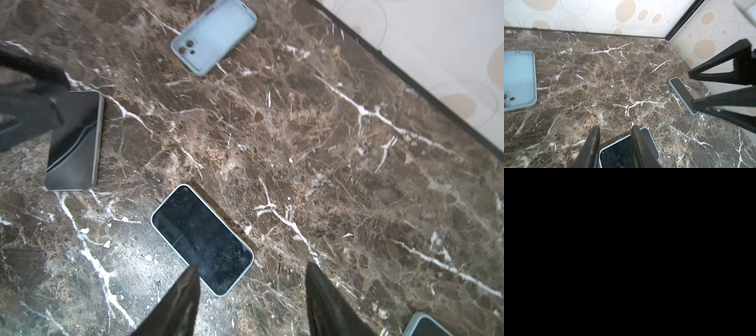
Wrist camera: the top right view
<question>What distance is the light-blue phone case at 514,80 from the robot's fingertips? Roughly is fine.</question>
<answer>Around 29 cm, I'd say.</answer>
